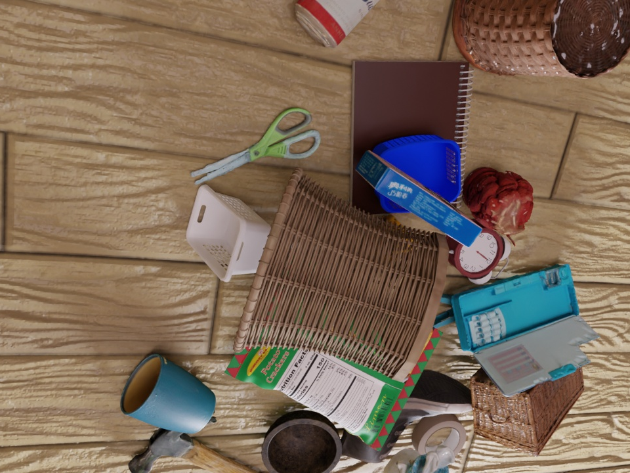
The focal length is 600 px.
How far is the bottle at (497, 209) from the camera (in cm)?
87.5
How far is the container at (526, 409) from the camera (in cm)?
98.6
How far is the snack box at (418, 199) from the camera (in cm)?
74.6
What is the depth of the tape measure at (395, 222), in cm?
87.9
